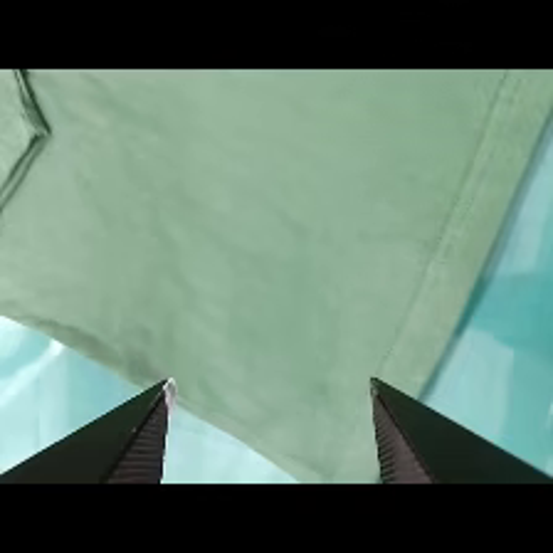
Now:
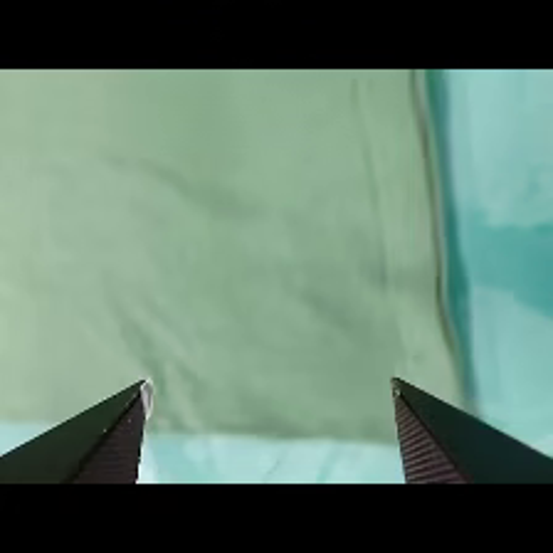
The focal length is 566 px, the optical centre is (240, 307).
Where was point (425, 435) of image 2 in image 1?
on the gripper
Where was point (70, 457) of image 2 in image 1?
on the gripper
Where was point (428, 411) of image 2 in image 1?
on the gripper
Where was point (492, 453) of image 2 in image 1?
on the gripper
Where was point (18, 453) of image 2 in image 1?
on the gripper
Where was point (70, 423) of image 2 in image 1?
on the gripper
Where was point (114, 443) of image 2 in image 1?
on the gripper
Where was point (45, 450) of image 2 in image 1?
on the gripper
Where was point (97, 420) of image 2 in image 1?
on the gripper
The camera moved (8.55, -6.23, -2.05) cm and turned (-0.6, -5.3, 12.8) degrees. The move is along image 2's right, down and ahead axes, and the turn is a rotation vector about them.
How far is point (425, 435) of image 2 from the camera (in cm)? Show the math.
Match in image 1: it moves with the camera, so can't triangulate
Depth ≈ 14.6 cm
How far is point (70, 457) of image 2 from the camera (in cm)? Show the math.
Match in image 1: it moves with the camera, so can't triangulate
Depth ≈ 11.8 cm
